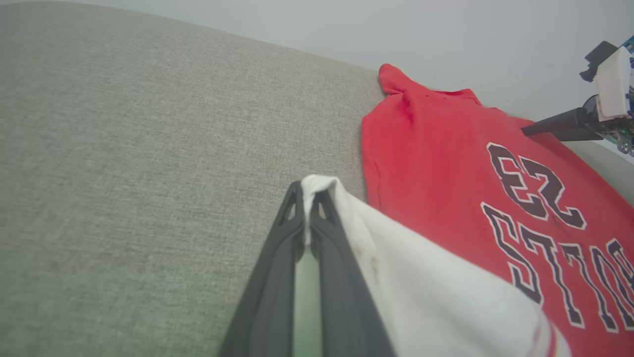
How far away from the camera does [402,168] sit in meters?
0.181

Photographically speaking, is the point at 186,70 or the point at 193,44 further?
the point at 193,44

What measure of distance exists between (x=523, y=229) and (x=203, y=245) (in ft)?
0.717

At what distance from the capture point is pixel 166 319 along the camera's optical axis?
0.094m

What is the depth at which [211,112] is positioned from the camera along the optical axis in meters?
0.178

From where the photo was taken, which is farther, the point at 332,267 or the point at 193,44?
the point at 193,44

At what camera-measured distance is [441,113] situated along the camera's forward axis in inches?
9.77

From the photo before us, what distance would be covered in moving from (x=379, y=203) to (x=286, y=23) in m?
0.439

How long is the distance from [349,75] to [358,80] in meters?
0.013

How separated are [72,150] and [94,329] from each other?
98mm

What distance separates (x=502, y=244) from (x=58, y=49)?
37.6cm

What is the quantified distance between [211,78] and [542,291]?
11.36 inches

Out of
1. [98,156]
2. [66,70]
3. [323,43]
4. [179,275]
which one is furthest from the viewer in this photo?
[323,43]

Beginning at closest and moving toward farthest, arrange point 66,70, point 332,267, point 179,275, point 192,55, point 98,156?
1. point 332,267
2. point 179,275
3. point 98,156
4. point 66,70
5. point 192,55

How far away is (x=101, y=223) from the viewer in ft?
0.358

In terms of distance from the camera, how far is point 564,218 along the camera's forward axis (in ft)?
0.663

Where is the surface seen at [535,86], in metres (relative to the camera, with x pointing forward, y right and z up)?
(0.545, 0.519, 0.200)

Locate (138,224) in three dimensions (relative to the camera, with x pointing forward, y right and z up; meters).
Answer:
(0.113, -0.084, -0.025)

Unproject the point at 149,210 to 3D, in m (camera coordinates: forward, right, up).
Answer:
(0.118, -0.082, -0.020)

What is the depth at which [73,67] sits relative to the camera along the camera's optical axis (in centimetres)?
17.7

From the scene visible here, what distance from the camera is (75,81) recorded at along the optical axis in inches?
6.56

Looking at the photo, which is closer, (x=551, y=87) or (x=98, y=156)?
(x=98, y=156)

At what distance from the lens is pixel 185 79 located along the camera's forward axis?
19.9 centimetres
